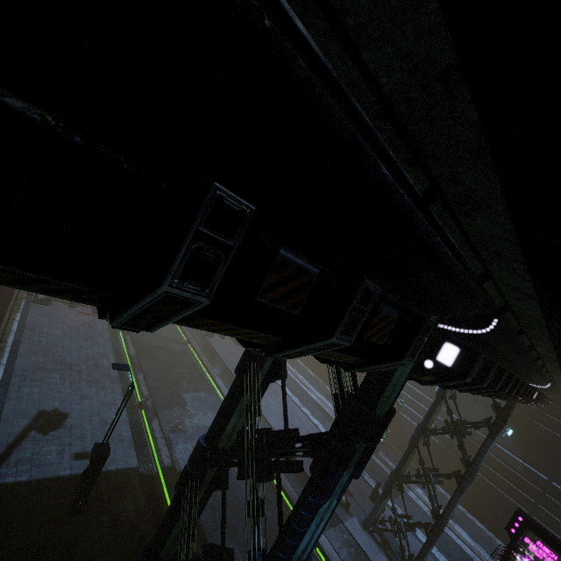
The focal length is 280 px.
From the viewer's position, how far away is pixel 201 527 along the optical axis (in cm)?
1251

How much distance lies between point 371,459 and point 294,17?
2803cm

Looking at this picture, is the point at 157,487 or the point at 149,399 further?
the point at 149,399

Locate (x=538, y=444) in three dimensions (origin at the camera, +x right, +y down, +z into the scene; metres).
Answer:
(19.56, 12.45, 21.25)

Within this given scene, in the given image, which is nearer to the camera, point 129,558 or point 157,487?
point 129,558

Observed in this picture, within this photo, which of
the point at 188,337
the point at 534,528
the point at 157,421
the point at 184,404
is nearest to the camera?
the point at 534,528

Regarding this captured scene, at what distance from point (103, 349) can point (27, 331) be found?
432 cm

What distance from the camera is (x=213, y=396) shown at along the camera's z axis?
891 inches

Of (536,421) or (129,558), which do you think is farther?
(536,421)

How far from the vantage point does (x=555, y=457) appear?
67.3 ft

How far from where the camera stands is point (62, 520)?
30.8ft

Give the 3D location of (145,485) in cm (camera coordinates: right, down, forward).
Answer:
(-611, 929, 1273)

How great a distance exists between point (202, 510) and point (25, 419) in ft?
34.4

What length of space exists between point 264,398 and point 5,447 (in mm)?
16625

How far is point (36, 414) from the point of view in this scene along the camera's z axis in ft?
41.1

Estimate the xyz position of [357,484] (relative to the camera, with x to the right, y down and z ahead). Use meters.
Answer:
(5.21, 13.84, 19.05)

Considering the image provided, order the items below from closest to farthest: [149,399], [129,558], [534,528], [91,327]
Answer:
[129,558]
[534,528]
[149,399]
[91,327]

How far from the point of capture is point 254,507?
477cm

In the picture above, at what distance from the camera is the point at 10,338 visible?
16.2 m

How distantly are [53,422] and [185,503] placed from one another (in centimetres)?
1053

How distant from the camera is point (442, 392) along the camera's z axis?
14.9m

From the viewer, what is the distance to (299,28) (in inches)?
44.5

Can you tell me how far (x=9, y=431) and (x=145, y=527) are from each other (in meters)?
6.68
